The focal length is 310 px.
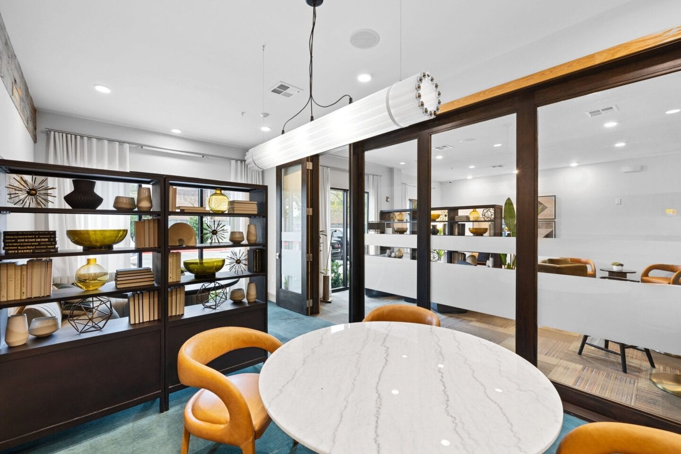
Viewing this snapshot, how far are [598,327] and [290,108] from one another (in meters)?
3.37

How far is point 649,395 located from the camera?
1.91 meters

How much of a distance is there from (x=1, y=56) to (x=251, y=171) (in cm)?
342

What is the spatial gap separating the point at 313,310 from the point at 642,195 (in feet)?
12.4

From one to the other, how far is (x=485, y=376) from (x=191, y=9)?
8.45 feet

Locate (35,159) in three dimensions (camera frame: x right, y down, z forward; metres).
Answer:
(-3.53, -0.78, 3.56)

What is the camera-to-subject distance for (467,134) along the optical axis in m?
2.78

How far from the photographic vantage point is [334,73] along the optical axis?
8.82 feet

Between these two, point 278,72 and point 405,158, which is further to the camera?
point 405,158

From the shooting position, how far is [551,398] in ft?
3.45

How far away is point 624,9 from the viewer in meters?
1.80

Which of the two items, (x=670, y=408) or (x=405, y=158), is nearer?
(x=670, y=408)

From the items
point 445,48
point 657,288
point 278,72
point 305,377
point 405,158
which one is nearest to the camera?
point 305,377

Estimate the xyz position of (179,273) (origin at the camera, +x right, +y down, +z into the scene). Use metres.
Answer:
(-1.25, 0.36, 2.39)

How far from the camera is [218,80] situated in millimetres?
2861

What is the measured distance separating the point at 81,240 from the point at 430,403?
2.29 m

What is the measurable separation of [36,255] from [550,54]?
3514mm

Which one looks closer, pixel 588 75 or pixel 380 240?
pixel 588 75

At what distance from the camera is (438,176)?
299 cm

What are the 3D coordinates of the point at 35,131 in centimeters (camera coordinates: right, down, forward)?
(-350, -109, 354)

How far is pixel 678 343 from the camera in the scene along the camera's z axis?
1786 mm

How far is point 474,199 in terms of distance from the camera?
2732 mm

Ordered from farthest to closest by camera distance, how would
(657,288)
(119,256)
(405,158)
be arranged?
(119,256) > (405,158) > (657,288)
